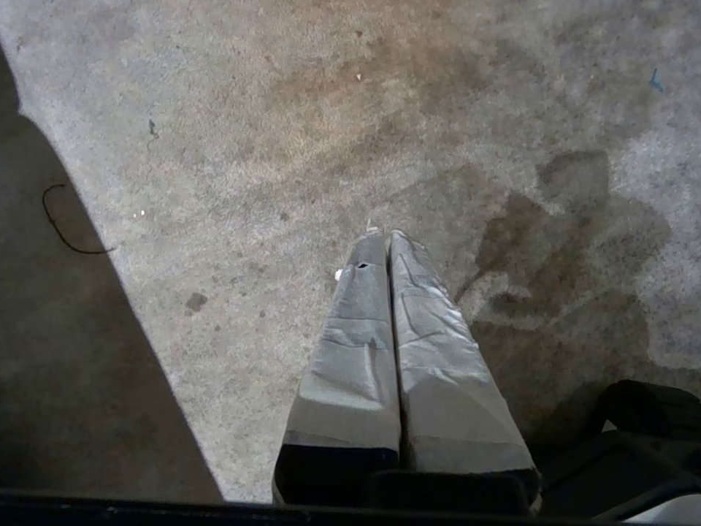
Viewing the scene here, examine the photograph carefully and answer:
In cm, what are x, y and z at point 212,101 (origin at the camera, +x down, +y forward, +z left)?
(-17.0, 50.0, 14.7)

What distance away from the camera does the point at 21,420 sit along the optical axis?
0.55 metres

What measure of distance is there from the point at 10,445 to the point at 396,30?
2.126 ft

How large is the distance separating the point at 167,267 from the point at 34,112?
8.45 inches

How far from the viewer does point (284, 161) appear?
0.51 metres

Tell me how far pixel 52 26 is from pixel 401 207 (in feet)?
1.35

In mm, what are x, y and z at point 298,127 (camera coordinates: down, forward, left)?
(-144, 505, 56)

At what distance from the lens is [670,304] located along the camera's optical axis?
539mm

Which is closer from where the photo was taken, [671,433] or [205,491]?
[671,433]

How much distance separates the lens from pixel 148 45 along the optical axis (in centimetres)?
49.1

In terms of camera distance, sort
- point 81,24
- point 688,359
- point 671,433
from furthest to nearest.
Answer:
point 688,359 → point 81,24 → point 671,433

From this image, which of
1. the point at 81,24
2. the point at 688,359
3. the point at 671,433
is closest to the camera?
the point at 671,433

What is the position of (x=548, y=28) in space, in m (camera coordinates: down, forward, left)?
(-0.243, 0.496, -0.204)

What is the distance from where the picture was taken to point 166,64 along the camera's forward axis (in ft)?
1.62

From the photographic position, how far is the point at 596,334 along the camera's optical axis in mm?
543

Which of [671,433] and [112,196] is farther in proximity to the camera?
[112,196]

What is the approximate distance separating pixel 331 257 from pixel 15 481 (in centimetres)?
47.0

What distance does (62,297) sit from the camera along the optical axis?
1.724ft

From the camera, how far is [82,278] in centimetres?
52.3

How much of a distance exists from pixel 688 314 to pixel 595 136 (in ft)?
0.76

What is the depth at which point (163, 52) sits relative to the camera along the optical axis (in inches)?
19.39

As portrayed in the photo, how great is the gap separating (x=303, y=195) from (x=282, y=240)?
0.06m
